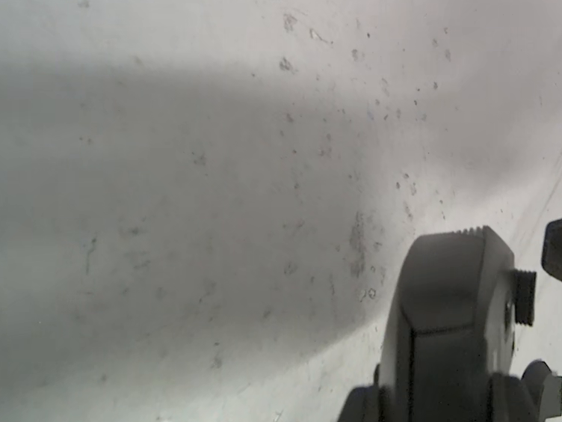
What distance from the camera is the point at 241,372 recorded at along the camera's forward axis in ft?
0.490

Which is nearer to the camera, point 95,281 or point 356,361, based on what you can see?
point 95,281

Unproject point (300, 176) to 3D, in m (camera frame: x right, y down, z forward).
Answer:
(0.007, -0.010, 0.158)

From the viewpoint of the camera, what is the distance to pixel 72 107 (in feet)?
0.388

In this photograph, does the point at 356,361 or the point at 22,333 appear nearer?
the point at 22,333

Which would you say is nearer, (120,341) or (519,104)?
(120,341)

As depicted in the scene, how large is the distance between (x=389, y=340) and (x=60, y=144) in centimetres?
7.8

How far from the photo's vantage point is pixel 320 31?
16.1 cm

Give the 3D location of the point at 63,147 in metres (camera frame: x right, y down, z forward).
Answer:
(-0.043, -0.014, 0.118)

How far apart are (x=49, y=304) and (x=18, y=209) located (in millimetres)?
19

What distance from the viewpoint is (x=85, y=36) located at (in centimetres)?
11.9

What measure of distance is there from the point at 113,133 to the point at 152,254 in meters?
0.028

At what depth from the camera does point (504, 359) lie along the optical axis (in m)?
0.092

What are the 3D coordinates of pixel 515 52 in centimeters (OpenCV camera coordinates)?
(13.3, -8.3, 25.7)

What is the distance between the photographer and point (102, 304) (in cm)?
12.5

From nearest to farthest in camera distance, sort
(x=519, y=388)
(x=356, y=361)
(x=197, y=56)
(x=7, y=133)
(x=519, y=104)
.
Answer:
(x=519, y=388)
(x=7, y=133)
(x=197, y=56)
(x=356, y=361)
(x=519, y=104)

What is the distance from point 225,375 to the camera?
14.6 centimetres

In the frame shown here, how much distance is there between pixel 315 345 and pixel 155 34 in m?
0.096

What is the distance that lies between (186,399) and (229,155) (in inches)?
2.21

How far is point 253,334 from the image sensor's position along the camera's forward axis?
15.1 cm

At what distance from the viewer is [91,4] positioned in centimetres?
11.9

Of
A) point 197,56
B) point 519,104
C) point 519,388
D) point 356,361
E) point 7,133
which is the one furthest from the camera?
point 519,104
